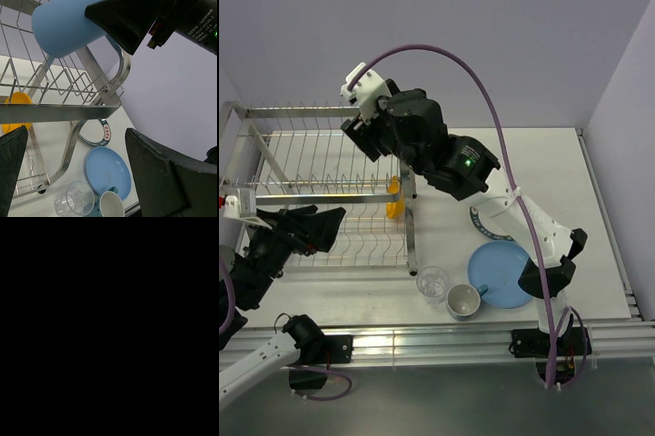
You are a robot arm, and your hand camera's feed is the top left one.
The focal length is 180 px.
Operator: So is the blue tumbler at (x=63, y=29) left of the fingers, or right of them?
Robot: Left, as far as I can tell.
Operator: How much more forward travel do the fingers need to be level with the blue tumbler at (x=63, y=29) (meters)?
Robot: About 0.155 meters along the axis.
